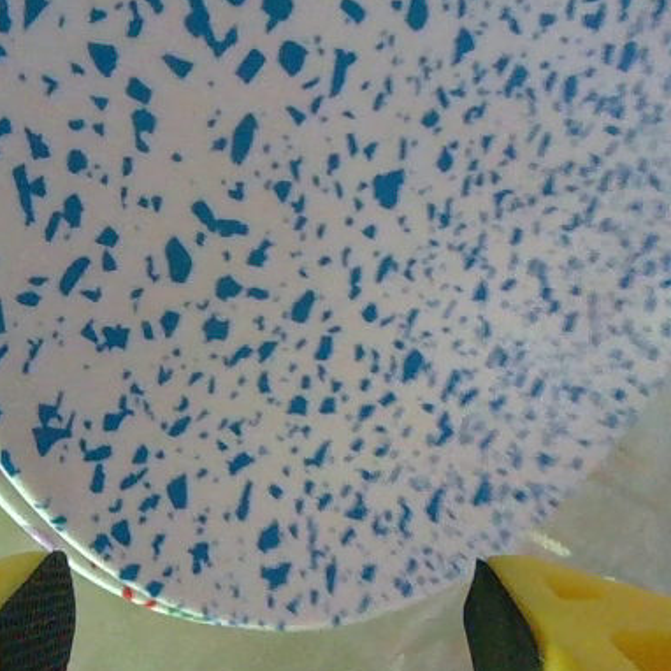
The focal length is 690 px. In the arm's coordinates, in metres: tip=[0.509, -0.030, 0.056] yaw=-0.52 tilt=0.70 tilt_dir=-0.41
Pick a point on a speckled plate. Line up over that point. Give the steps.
Speckled plate: pixel (308, 229)
Spot straight below the gripper: (178, 464)
Error right in the image ≈ 0.028 m
Error up in the image ≈ 0.034 m
Image right, in the arm's axes = (cos(yaw), sin(yaw)) = (cos(-0.52), sin(-0.52)) = (0.868, -0.497)
Image up, in the arm's axes = (-sin(yaw), cos(yaw)) = (0.497, 0.868)
Move = error right · image right + error up · image up = 0.028 · (0.868, -0.497) + 0.034 · (0.497, 0.868) = (0.041, 0.016) m
New position = tip + move = (0.509, -0.030) + (0.041, 0.016) = (0.550, -0.014) m
Distance to move = √(0.041² + 0.016²) = 0.044 m
Lined up already (within 0.02 m)? 0.044 ≥ 0.02, so no
